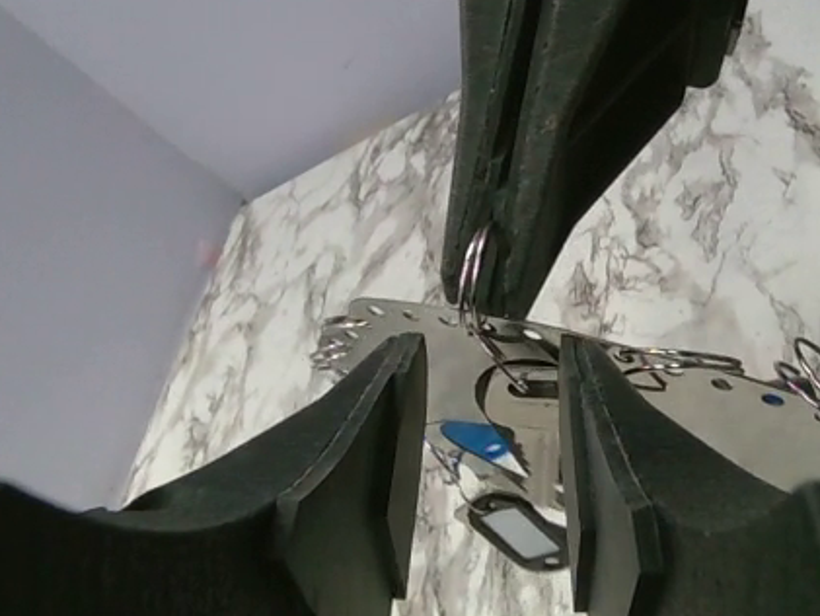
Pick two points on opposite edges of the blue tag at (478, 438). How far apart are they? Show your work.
Physical span ≈ 1.8 cm
Edge pixels: (441, 421), (512, 453)
Span in pixels = √((512 − 441)² + (453 − 421)²) = 78 px
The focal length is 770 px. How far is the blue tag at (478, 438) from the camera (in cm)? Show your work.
Depth = focal length × physical span / span in pixels = 770 × 1.8 / 78 = 17.8 cm
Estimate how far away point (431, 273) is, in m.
0.627
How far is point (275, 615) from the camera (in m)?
0.065
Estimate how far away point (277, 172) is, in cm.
94.6
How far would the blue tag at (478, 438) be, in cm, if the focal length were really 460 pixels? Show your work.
Depth = focal length × physical span / span in pixels = 460 × 1.8 / 78 = 10.6 cm
